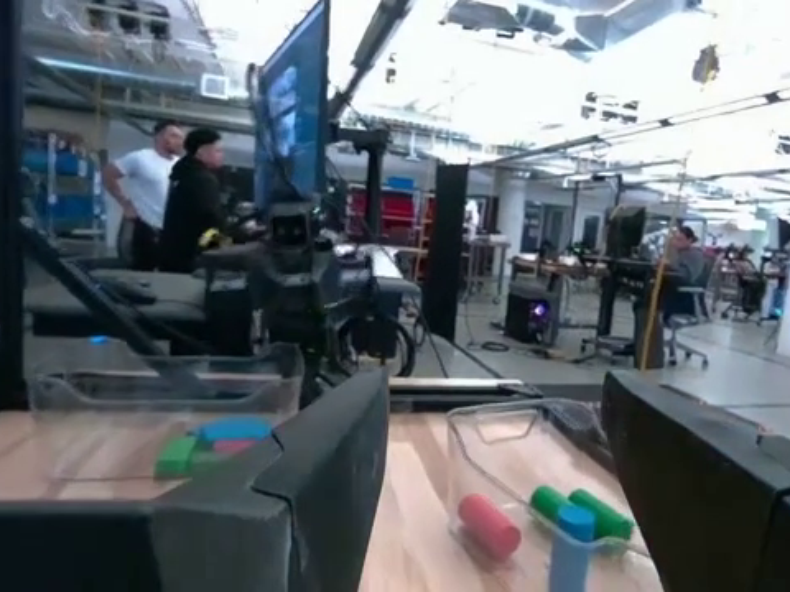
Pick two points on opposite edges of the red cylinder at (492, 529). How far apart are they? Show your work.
Real size ≈ 6.7 cm
Endpoints: (462, 499), (514, 552)
Size in pixels = √((514 - 462)² + (552 - 499)²) = 74 px
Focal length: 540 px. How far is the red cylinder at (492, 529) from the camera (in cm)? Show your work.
Distance = focal length × real size / size in pixels = 540 × 6.7 / 74 = 48.9 cm
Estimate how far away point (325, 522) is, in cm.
7.1
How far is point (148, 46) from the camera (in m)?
5.090
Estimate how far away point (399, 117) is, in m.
5.636
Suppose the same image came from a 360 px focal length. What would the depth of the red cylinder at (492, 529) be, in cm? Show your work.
Distance = focal length × real size / size in pixels = 360 × 6.7 / 74 = 32.6 cm
